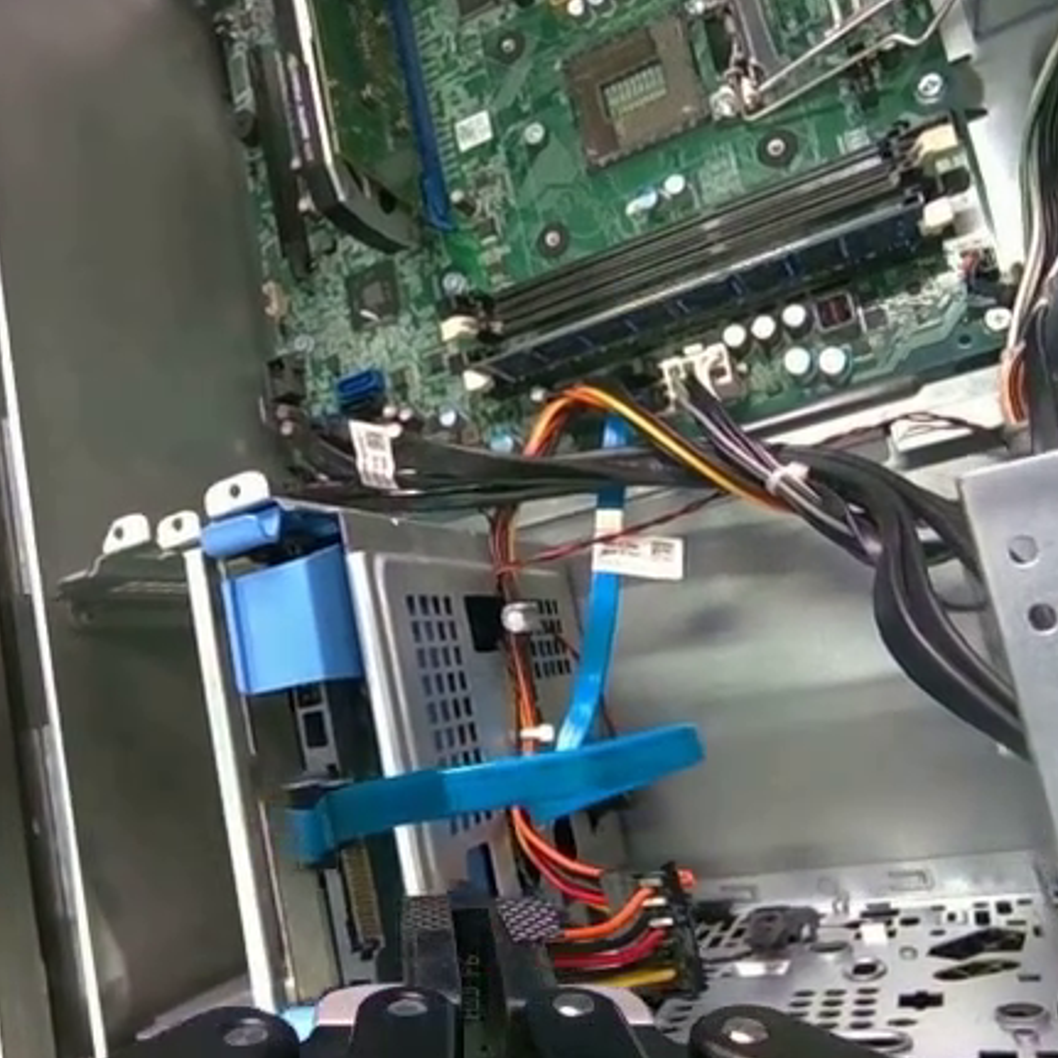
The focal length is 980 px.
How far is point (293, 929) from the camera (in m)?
0.214
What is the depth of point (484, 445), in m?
0.346
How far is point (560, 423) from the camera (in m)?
0.300
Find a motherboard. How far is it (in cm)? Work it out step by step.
Position in the image: (533, 180)
Edge pixels: (256, 207), (978, 207)
Size in pixels = 978 - 256 = 722 px
Real size ~ 26.2 cm
Depth = focal length * real size / size in pixels = 980 * 26.2 / 722 = 35.6 cm
